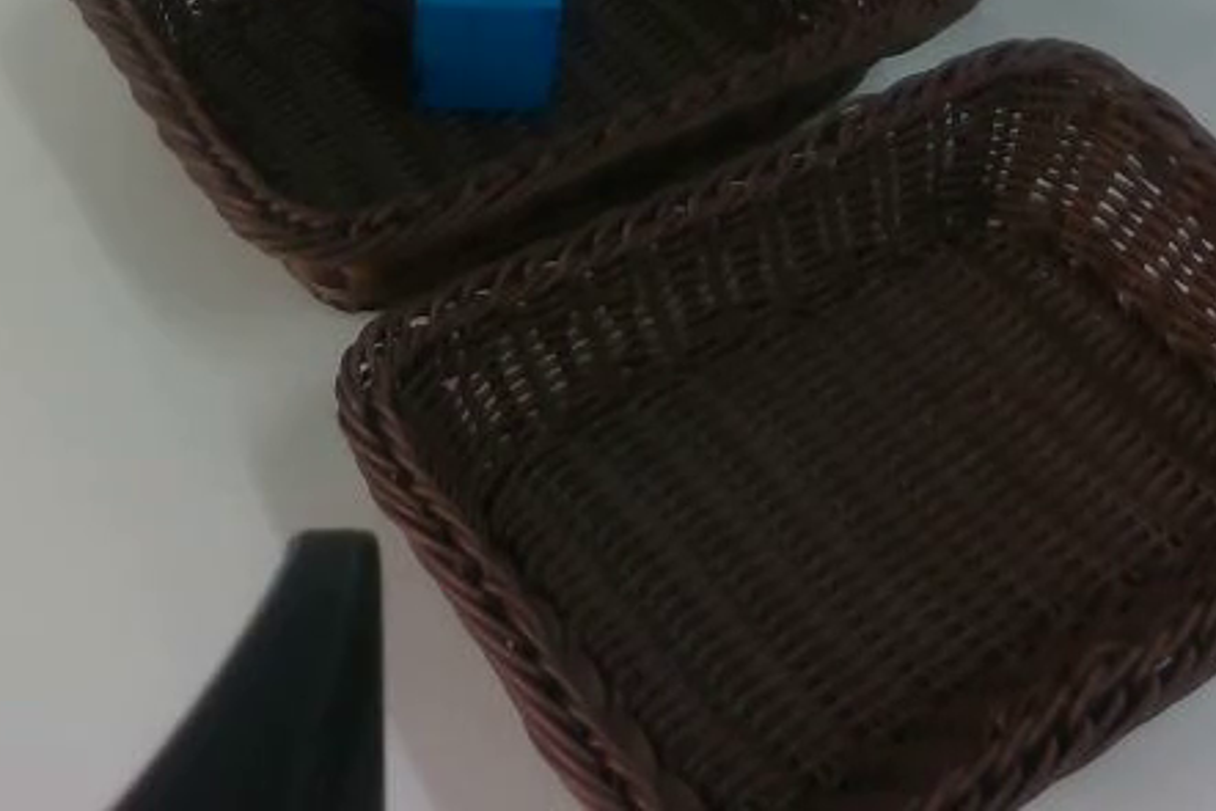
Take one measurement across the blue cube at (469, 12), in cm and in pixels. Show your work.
True span ≈ 4.7 cm
Edges: (416, 12), (559, 12)
Span in the image = 559 - 416 = 143 px
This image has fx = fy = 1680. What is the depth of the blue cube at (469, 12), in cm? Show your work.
Distance from the camera = focal length × true span / span in the image = 1680 × 4.7 / 143 = 55.2 cm
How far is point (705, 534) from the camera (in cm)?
48.7
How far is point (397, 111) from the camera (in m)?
0.60
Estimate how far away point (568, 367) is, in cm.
50.7
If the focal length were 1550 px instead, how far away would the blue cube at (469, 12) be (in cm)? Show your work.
Distance from the camera = focal length × true span / span in the image = 1550 × 4.7 / 143 = 50.9 cm
